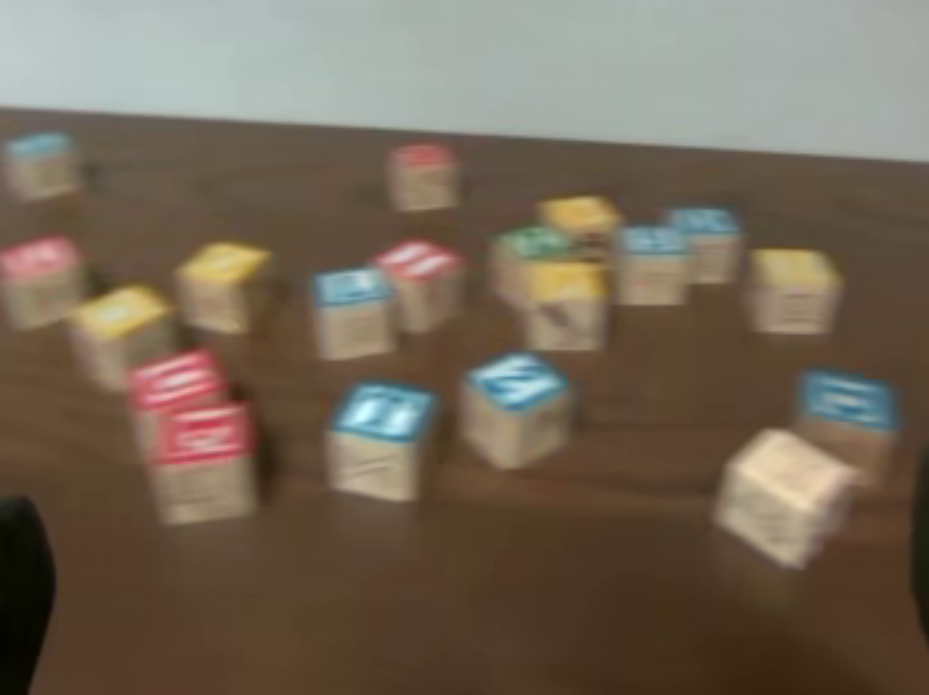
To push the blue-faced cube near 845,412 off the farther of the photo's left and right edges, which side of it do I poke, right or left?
right

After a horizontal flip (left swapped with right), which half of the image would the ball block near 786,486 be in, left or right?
left

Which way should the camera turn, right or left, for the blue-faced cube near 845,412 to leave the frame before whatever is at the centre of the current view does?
left

